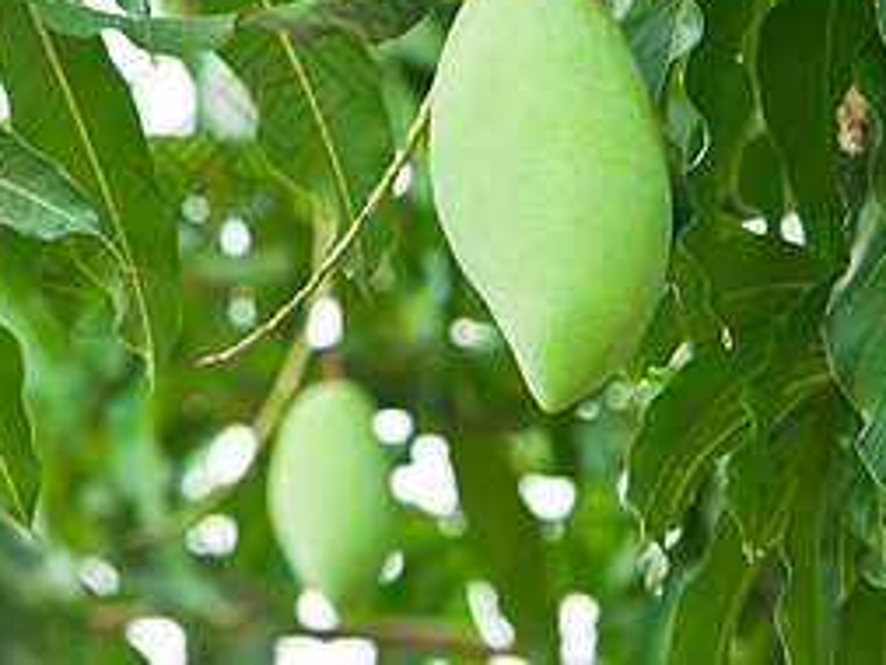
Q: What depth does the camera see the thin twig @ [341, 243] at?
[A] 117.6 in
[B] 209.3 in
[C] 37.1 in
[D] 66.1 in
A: [C]
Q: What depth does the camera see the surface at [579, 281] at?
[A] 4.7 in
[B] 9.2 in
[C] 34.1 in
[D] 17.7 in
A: [C]
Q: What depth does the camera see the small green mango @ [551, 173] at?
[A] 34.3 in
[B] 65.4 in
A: [A]
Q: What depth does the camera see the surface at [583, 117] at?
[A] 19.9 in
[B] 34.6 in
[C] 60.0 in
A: [B]
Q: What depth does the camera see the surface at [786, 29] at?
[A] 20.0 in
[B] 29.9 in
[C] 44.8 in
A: [C]
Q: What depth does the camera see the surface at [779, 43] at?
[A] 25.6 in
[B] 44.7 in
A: [B]
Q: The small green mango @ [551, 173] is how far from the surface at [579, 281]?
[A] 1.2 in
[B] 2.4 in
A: [A]
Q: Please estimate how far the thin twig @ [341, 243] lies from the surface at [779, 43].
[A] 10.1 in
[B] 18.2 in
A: [A]
